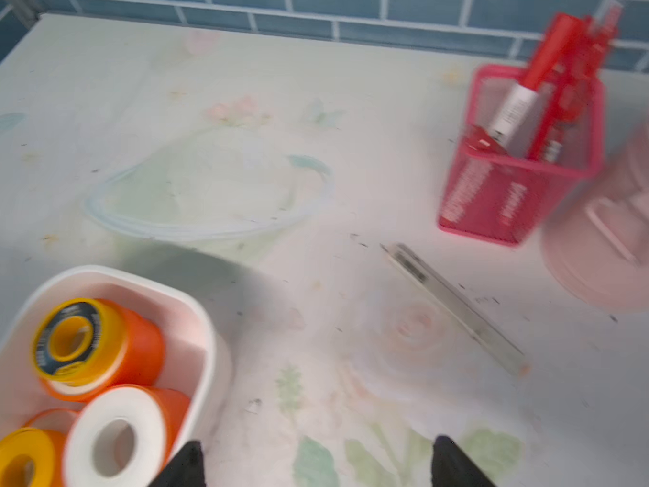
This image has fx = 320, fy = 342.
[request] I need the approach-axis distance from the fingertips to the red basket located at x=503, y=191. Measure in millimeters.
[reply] Counting only the direction the gripper points, the red basket located at x=503, y=191 is ahead of the jaw tips by 173 millimeters.
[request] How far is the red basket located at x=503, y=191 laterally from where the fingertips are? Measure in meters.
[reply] Relative to the jaws, the side-to-side position of the red basket located at x=503, y=191 is 0.141 meters to the right.
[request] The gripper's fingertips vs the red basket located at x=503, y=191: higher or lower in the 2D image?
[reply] In the 2D image, the gripper's fingertips appear lower than the red basket located at x=503, y=191.
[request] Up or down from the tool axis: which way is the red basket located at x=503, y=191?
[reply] For pointing at the red basket located at x=503, y=191, the required vertical shift in the gripper frame is up.
